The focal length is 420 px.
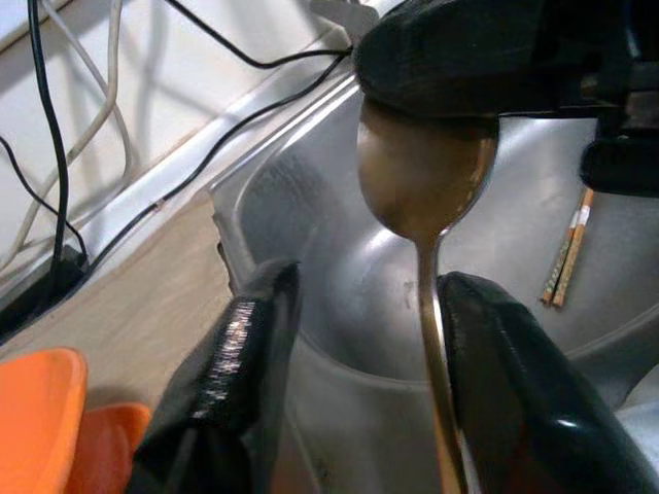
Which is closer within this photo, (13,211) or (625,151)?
(625,151)

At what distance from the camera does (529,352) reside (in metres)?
0.066

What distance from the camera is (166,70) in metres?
0.457

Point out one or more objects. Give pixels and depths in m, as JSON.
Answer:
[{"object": "metal spoon", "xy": [425, 206], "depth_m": 0.115}]

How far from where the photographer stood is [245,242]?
1.070 ft

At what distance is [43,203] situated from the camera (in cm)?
43.1

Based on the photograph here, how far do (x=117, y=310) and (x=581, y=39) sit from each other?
1.170 feet

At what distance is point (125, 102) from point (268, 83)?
6.35 inches

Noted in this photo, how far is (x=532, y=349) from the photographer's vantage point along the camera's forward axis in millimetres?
67

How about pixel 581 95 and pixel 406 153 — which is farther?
pixel 406 153

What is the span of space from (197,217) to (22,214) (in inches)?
9.14

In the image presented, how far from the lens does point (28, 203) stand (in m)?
0.448

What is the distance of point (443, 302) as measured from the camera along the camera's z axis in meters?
0.101

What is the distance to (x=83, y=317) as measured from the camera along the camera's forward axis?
0.367 m

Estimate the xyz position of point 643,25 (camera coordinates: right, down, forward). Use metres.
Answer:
(0.048, -0.034, 0.064)

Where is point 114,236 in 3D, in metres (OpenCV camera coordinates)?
(-0.253, -0.013, 0.480)

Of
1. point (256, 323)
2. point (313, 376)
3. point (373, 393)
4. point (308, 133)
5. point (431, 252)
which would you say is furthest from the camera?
point (308, 133)

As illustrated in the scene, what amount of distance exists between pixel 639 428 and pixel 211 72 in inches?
19.62
